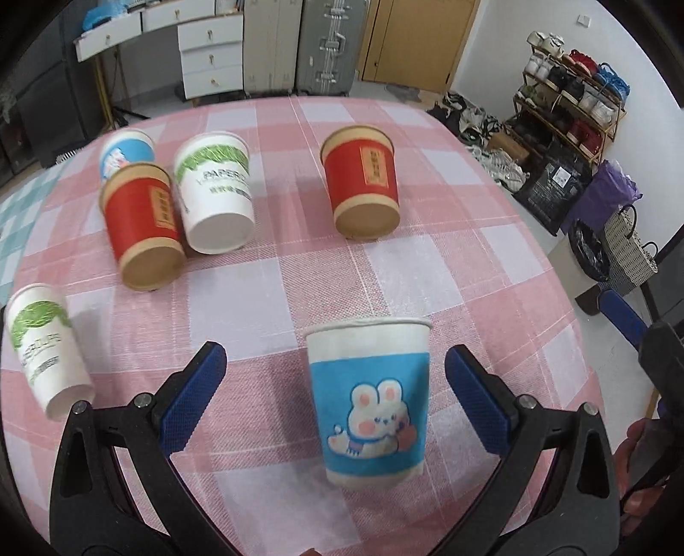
Question: Is the red cup at [357, 157] narrower than a width of 4 centimeters?
Answer: No

Question: Relative to where the blue rabbit-print paper cup at [369, 367] is in the frame, is the red cup at [357, 157] up or down?
Answer: Up

Question: Imagine the robot picked up the blue rabbit-print paper cup at [369, 367] and placed it at the red cup at [357, 157]. Would it have moved the object closer to the camera or farther from the camera?
Answer: Farther

